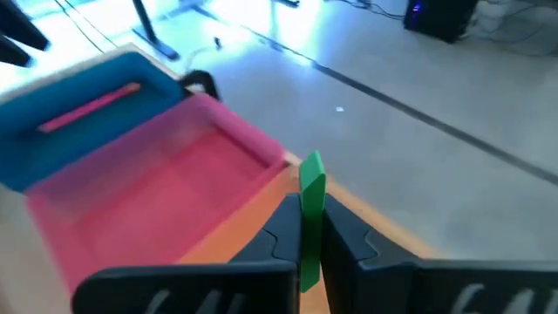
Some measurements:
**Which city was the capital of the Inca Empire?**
Cusco was the capital of the Inca Empire.

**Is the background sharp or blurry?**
Blurry

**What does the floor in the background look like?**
Smooth, grey and shiny

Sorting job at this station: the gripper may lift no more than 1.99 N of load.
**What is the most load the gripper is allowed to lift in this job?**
1.99 N

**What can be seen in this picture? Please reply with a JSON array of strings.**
["black gripper", "green object", "pink bin", "blue bin", "tabletop", "floor", "cables"]

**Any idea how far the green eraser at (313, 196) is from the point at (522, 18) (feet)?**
12.0 ft

